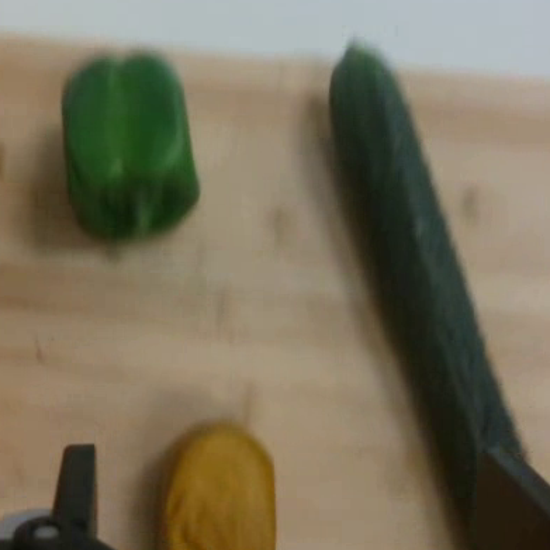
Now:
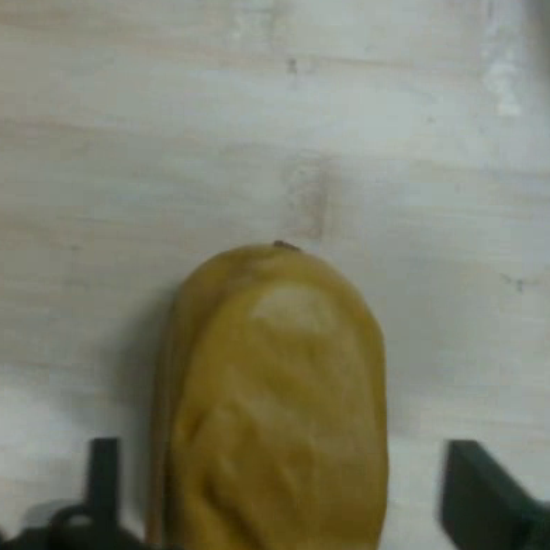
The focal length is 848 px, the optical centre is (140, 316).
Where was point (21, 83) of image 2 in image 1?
[86, 341]
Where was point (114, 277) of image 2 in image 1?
[134, 444]
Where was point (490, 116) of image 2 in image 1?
[334, 360]
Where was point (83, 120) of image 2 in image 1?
[118, 359]
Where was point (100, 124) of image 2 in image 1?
[127, 362]
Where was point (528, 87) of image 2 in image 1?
[354, 346]
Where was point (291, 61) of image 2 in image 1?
[228, 331]
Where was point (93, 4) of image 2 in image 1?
[125, 302]
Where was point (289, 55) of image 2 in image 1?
[227, 328]
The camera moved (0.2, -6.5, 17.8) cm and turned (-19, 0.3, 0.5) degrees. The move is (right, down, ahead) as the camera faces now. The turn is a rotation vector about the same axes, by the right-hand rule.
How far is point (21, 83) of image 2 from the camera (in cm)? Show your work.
Same point in image 1: (86, 341)
Lens distortion: small
With the camera's turn undone = (86, 341) rotated by (19, -0.3, -0.5) degrees = (78, 52)
Shift in x = 78 - 21 = 57 px
Pixels from centre = 78 - 140 = -62 px
Depth = (focal length · move right - pixels from centre · move ahead) / shift = (848 · 0.2 - (-62) · 17.8) / 57 = (169.6 - (-1103.6)) / 57 = 1273.2 / 57 = 22.3 cm
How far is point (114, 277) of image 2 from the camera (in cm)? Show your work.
Same point in image 1: (134, 444)
Lens distortion: small
With the camera's turn undone = (134, 444) rotated by (19, -0.3, -0.5) degrees = (129, 160)
Shift in y = 160 - 277 = -117 px
Pixels from centre = 160 - 316 = -156 px
Depth = (focal length · move down - pixels from centre · move ahead) / shift = (848 · (-6.5) - (-156) · 17.8) / (-117) = (-5512 - (-2776.8)) / (-117) = -2735.2 / (-117) = 23.4 cm
